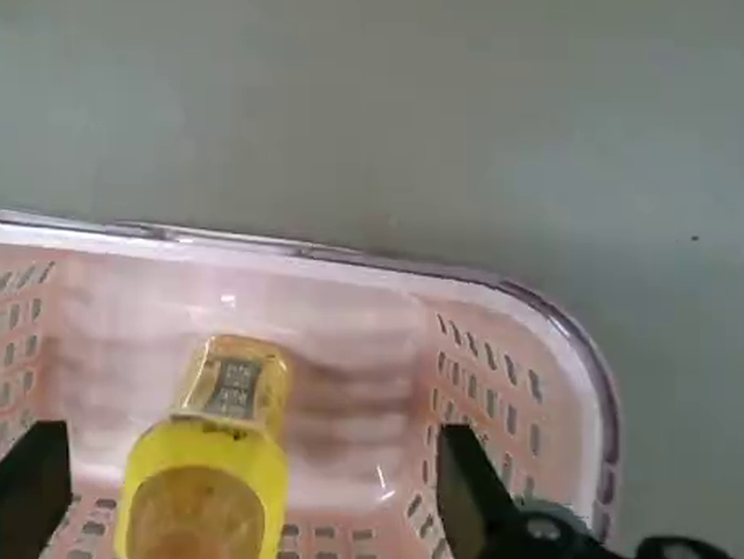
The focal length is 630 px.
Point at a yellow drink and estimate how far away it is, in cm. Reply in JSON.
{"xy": [210, 460], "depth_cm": 22.1}
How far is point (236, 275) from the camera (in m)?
0.387
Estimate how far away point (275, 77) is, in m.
0.391
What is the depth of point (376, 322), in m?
0.389
